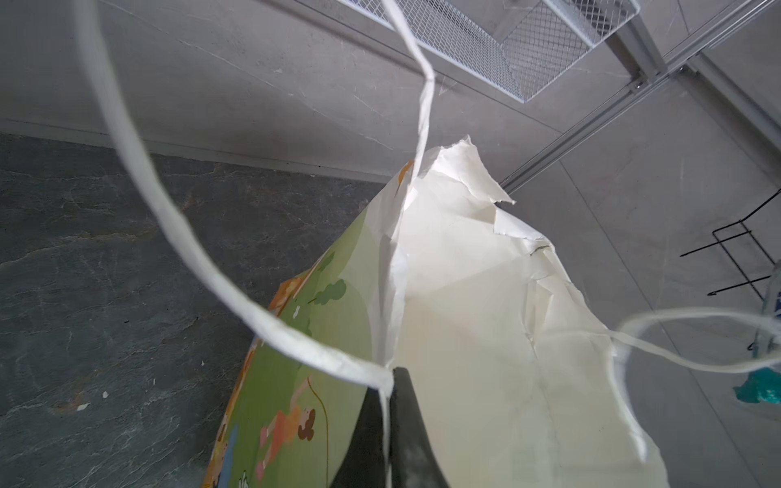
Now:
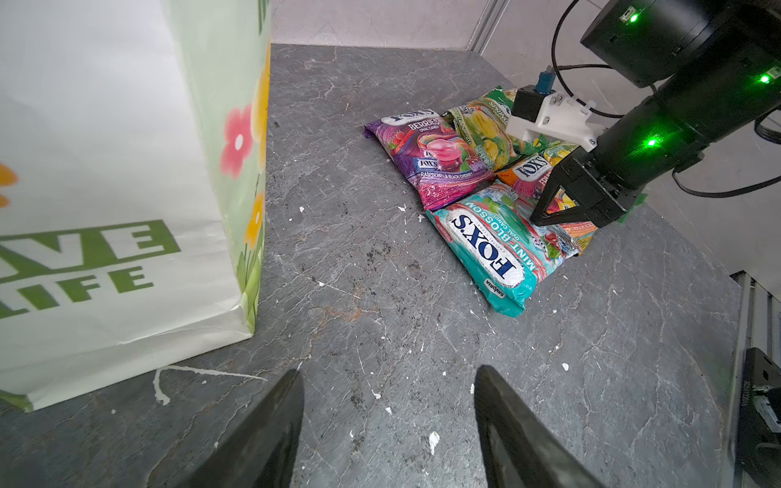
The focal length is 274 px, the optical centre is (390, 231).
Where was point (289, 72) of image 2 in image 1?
[345, 213]
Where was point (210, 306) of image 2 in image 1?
out of view
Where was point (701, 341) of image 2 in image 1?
out of view
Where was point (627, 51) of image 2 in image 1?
moved
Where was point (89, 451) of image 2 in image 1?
out of view
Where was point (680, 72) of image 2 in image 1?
moved
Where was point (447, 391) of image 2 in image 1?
out of view
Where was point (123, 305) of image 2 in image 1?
out of view
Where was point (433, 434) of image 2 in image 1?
out of view
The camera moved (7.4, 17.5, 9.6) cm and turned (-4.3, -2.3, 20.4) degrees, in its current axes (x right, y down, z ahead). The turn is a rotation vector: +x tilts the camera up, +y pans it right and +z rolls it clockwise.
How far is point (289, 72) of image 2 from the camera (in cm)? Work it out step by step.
Same point in image 1: (345, 213)
Lens distortion: small, but non-square pixels can throw off triangulation
Estimated depth ≈ 39.4 cm
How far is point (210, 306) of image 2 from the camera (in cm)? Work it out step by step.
Same point in image 1: out of view, so can't triangulate
Estimated depth ≈ 14.7 cm
